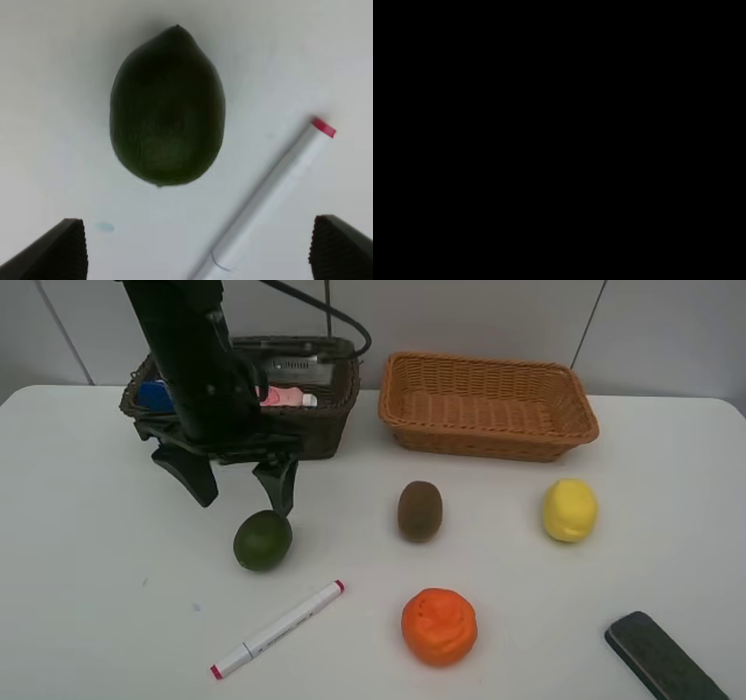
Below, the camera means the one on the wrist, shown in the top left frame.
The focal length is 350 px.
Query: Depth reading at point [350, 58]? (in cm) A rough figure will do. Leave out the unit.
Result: 22
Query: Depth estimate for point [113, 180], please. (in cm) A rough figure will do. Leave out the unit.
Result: 23
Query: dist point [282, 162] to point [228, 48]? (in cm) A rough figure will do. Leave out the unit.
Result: 9
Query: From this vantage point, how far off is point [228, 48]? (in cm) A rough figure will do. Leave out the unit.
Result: 21
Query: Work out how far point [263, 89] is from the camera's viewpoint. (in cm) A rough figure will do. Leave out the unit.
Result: 22
